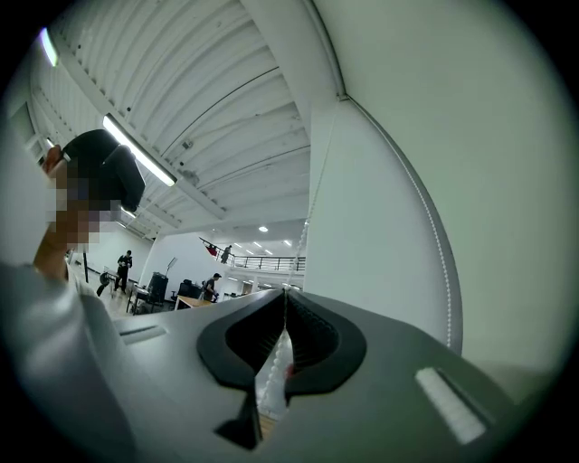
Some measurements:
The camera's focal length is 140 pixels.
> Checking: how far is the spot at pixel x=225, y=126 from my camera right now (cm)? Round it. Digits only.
103
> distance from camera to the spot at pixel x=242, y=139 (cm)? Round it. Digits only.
116
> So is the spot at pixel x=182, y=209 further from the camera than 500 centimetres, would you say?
No
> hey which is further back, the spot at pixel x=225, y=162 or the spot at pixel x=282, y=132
spot at pixel x=225, y=162
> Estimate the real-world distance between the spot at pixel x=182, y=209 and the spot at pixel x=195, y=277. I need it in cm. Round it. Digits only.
293
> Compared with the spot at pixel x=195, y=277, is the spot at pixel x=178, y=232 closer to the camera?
Yes
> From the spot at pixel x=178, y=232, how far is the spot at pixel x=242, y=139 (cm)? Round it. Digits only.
335
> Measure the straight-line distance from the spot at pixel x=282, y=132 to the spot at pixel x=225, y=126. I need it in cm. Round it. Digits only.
54
